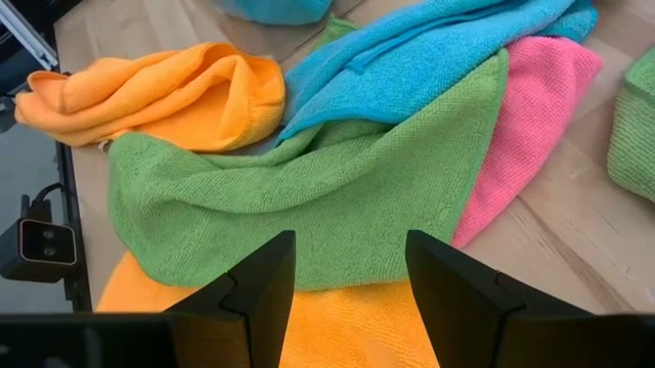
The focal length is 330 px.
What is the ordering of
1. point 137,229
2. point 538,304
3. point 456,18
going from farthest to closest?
point 137,229 > point 456,18 > point 538,304

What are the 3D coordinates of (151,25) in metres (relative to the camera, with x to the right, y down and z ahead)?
(-0.219, -0.206, 0.421)

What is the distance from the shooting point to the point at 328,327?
0.21m

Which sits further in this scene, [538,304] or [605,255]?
[605,255]

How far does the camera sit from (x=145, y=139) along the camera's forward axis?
10.52 inches

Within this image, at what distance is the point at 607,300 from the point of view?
17.3 cm

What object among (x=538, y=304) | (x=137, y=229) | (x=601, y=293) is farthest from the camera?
(x=137, y=229)

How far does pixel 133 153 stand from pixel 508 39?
272mm

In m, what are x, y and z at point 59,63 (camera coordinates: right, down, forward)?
(-0.375, -0.174, 0.469)

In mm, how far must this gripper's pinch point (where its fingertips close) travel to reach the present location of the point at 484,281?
46

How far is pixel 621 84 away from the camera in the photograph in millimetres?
199

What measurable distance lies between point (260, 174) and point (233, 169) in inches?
0.83

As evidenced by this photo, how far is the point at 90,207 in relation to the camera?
336 millimetres

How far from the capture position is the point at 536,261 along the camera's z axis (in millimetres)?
190

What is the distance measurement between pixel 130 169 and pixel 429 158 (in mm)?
218

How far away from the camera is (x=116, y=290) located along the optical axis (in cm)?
27.5

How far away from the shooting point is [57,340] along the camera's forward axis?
1.39 inches

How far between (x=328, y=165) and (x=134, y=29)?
383 mm

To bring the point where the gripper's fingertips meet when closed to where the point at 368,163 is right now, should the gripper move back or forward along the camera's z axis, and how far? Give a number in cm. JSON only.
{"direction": "forward", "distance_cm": 8.7}

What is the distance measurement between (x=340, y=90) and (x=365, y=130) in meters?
0.03

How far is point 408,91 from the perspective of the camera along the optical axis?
7.70 inches

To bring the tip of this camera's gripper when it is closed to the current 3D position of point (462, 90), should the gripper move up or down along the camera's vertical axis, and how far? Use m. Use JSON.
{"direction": "up", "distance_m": 0.071}

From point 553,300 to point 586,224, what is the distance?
0.16m

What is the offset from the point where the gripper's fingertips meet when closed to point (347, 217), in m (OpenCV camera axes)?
(0.005, 0.002, 0.109)

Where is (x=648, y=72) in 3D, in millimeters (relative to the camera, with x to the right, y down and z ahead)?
(201, -70, 204)

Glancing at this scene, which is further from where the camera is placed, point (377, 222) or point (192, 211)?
point (192, 211)

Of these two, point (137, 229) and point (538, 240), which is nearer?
point (538, 240)
